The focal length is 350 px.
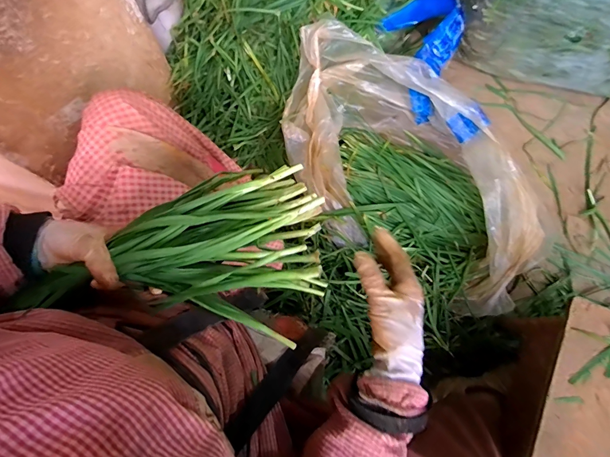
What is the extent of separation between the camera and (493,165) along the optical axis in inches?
27.18

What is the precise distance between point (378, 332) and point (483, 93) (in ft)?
2.675

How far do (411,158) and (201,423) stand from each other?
2.319 feet

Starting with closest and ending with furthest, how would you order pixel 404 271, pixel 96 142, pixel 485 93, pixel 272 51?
1. pixel 404 271
2. pixel 96 142
3. pixel 272 51
4. pixel 485 93

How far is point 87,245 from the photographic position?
0.344 meters

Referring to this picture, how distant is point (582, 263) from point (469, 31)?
1.881ft

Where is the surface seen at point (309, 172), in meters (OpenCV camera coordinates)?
(0.010, -0.119, 0.739)

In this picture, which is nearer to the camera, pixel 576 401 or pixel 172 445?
pixel 172 445

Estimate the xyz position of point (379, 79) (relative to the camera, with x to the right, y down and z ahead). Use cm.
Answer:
(16.4, -32.9, 76.7)

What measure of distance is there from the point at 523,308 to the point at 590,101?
0.552m

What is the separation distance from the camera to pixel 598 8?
0.601 metres

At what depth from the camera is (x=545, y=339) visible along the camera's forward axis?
0.561 m

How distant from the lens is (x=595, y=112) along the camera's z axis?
0.856m

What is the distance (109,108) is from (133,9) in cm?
31.8

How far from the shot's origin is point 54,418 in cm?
19.0

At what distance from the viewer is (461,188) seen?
781mm

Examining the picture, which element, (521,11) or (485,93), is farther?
(485,93)

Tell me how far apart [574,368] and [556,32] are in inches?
24.40

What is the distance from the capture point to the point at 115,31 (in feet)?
1.936

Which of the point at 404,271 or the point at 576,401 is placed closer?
the point at 404,271

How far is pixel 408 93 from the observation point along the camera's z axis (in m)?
0.778

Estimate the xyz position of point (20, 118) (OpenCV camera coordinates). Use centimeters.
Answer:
(-36.3, -14.1, 44.4)

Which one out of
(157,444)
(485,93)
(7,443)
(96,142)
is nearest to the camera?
(7,443)
